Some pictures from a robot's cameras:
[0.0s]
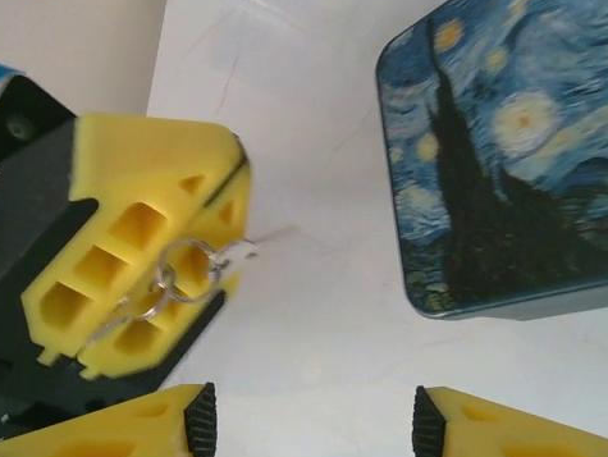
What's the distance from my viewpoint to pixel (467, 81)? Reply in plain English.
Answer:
19.6 cm, roughly.
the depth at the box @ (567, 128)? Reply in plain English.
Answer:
It's roughly 16.4 cm from the lens.
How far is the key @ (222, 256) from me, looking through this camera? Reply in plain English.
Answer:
Roughly 12.8 cm.
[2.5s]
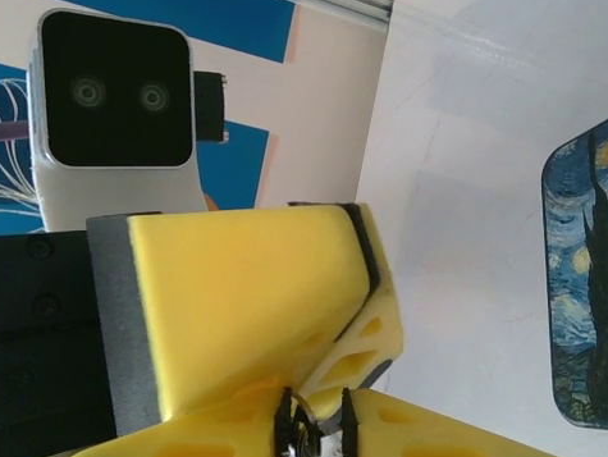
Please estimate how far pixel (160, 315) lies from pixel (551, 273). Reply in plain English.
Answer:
Roughly 20.7 cm.
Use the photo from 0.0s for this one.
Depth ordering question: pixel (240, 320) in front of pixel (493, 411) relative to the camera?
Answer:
Nope.
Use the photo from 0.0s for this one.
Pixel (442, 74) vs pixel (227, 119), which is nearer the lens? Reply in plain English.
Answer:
Pretty sure it's pixel (442, 74).
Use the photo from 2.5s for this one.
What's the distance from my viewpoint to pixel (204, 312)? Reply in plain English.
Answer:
It's 7.6 cm away.
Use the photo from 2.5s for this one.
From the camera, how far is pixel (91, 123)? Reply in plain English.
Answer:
Approximately 13.9 cm.
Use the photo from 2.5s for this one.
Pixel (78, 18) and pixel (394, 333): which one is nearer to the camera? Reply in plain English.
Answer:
Pixel (394, 333) is the nearer one.
